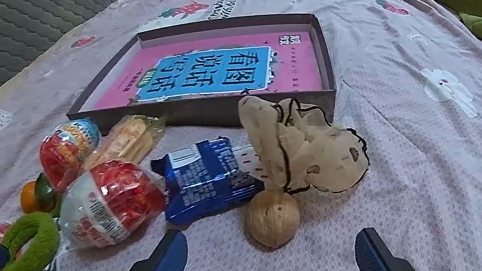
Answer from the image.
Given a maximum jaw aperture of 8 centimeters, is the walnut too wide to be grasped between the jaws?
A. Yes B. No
B
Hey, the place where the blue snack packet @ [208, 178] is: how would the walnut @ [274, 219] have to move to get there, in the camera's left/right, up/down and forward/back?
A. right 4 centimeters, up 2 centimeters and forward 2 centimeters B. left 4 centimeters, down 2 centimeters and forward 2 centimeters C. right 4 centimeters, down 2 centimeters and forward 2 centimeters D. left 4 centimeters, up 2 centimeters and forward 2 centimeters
D
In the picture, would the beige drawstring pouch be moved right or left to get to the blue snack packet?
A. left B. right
A
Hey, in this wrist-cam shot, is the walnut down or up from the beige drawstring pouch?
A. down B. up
A
